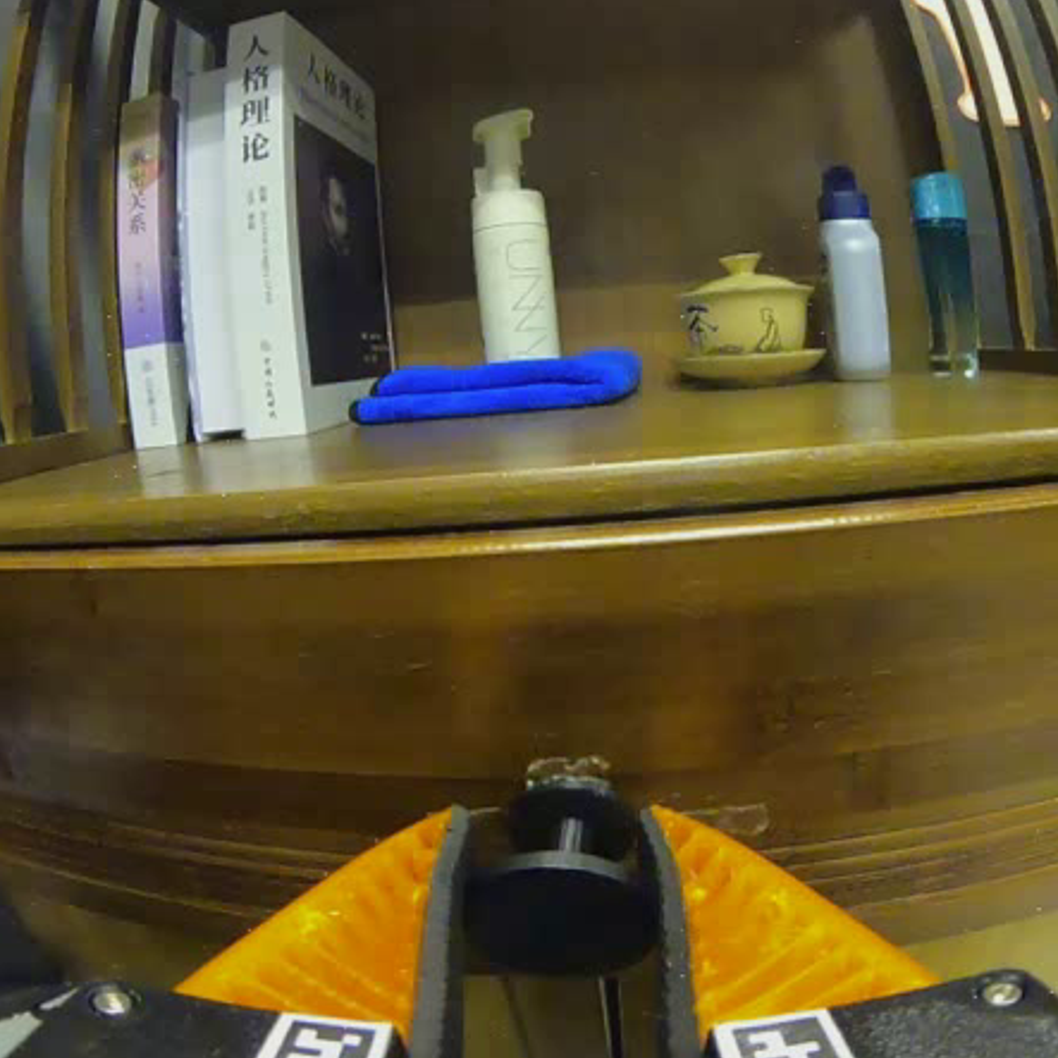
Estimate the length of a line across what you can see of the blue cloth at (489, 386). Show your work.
True size ≈ 14.1 cm
Opposite edges: (363, 397), (639, 375)
Size in pixels = sqrt((639 - 363)^2 + (397 - 375)^2) = 277 px
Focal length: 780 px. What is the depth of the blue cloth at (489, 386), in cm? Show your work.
Depth = focal length * true size / size in pixels = 780 * 14.1 / 277 = 39.7 cm
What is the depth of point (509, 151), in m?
0.406
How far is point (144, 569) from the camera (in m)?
0.159
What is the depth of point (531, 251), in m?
0.411
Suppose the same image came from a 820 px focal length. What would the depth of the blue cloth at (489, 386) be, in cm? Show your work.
Depth = focal length * true size / size in pixels = 820 * 14.1 / 277 = 41.7 cm
